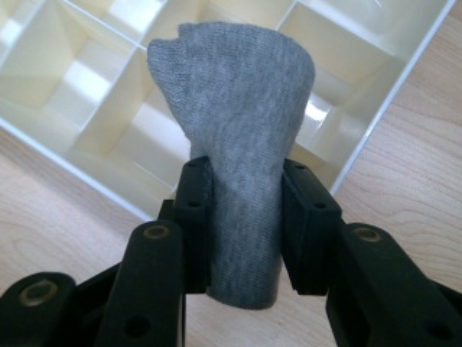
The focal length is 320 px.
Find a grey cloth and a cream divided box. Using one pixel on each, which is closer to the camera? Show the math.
Grey cloth: at (231, 71), depth ≈ 9.2 cm
Cream divided box: at (38, 61), depth ≈ 18.7 cm
Comparison: 9.2 < 18.7
Closer to the camera: grey cloth
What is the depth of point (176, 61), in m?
0.095
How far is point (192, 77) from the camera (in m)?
0.095
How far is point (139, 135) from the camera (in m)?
0.208
